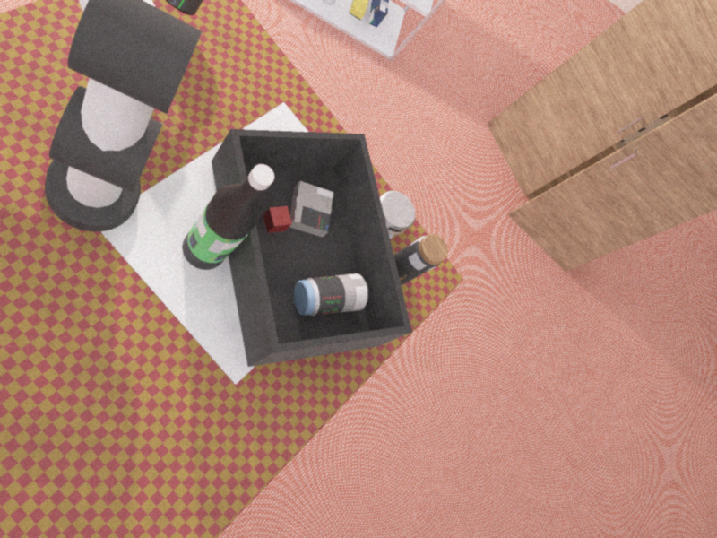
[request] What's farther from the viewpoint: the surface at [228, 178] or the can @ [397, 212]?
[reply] the can @ [397, 212]
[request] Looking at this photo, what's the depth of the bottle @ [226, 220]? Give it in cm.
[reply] 92.8 cm
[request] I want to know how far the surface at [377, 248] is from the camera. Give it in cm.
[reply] 116.6 cm
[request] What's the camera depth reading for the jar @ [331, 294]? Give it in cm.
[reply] 111.9 cm
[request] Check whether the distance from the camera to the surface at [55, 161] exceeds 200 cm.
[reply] no
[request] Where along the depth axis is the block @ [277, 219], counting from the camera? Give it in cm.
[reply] 115.1 cm
